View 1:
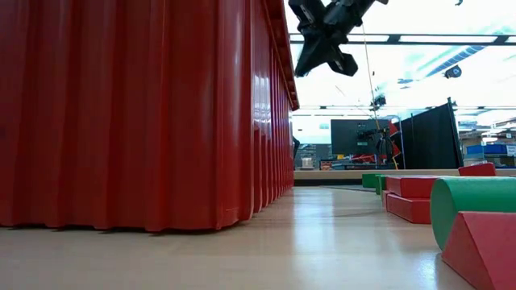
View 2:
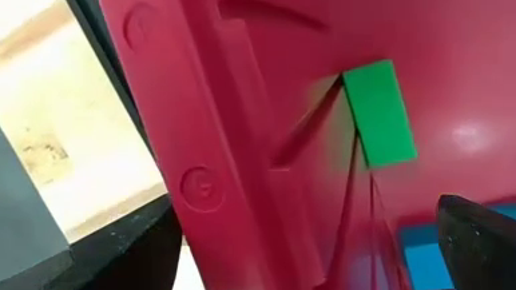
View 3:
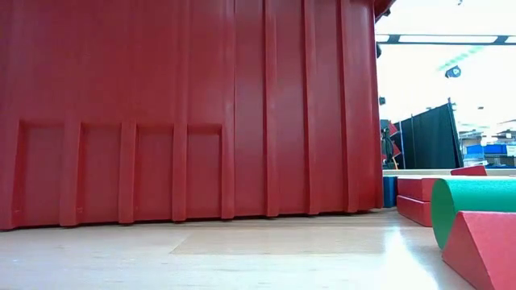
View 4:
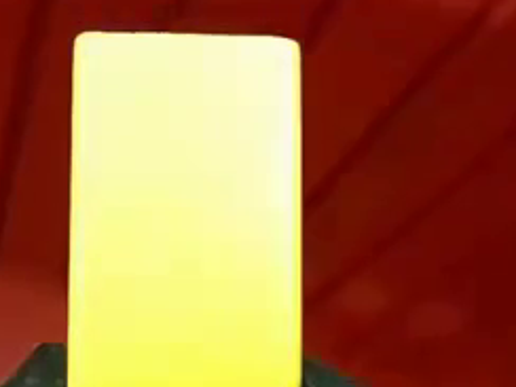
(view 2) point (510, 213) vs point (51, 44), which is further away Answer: Point (51, 44).
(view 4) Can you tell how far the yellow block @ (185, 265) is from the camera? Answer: 9.0 cm.
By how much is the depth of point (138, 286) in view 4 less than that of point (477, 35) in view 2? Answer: 16.1 cm.
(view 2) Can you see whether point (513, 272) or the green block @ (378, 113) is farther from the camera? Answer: The green block @ (378, 113).
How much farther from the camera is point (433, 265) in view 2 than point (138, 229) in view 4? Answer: 17.4 cm.
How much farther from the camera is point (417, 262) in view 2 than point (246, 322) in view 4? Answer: 17.5 cm.
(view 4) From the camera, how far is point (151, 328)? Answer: 8.8 cm.
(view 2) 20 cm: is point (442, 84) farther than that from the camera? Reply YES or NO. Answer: YES.
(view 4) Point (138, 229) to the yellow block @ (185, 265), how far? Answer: 0.8 cm.
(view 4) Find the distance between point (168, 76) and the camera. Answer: 9.4 cm.
